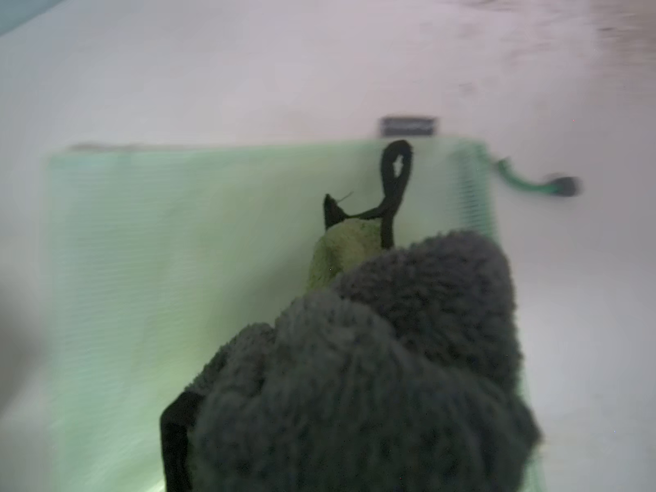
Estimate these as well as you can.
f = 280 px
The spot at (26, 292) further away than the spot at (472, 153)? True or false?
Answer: False
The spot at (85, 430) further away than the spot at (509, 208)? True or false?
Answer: False
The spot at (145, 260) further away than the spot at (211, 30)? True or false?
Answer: False
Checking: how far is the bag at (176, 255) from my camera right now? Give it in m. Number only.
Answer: 0.141
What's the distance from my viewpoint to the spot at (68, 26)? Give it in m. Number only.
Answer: 0.145
